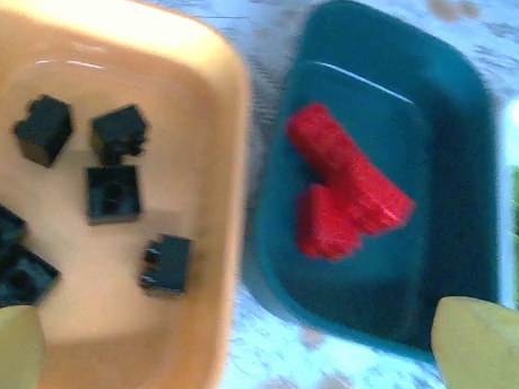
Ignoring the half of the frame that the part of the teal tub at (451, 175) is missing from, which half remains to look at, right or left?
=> Right
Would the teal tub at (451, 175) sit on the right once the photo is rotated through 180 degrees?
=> No
